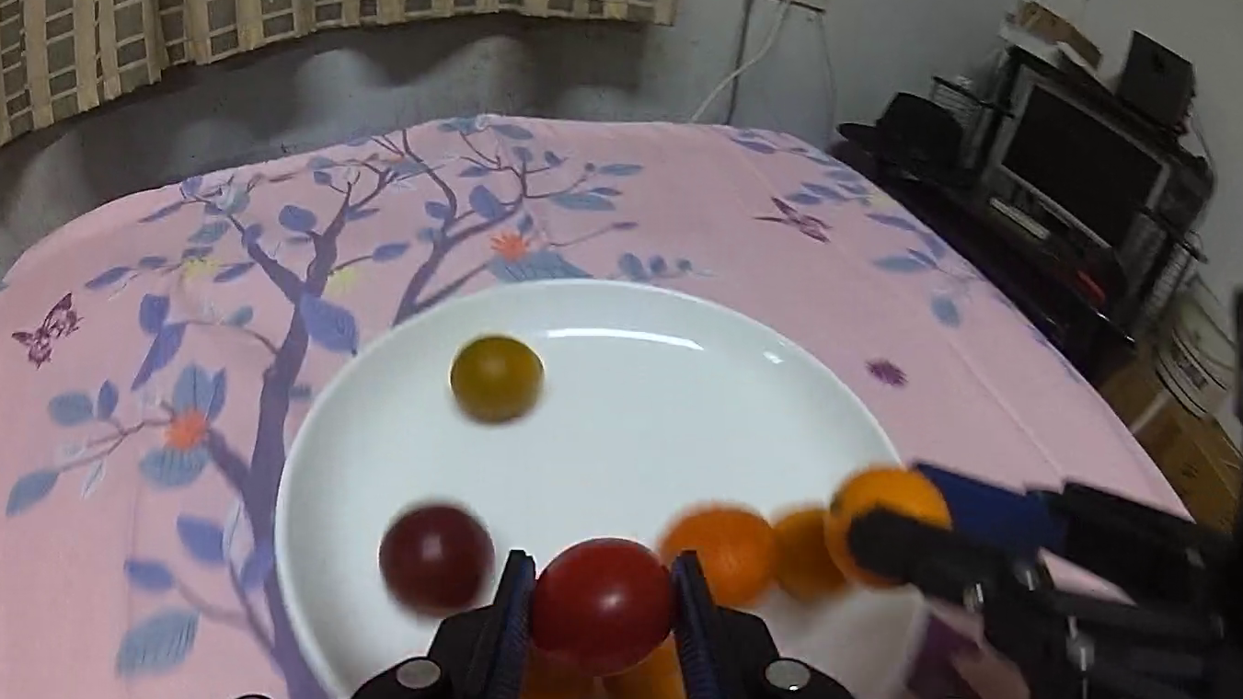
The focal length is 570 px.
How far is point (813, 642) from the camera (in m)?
0.20
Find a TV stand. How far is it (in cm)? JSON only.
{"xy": [1026, 251], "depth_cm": 78.0}
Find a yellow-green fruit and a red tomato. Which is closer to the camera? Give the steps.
Yellow-green fruit: at (496, 379), depth ~ 23.9 cm
Red tomato: at (602, 604), depth ~ 10.7 cm
Comparison: 10.7 < 23.9
Closer: red tomato
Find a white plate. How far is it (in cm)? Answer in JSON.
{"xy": [664, 395], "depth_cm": 28.0}
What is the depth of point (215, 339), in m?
0.27
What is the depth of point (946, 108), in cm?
104.8
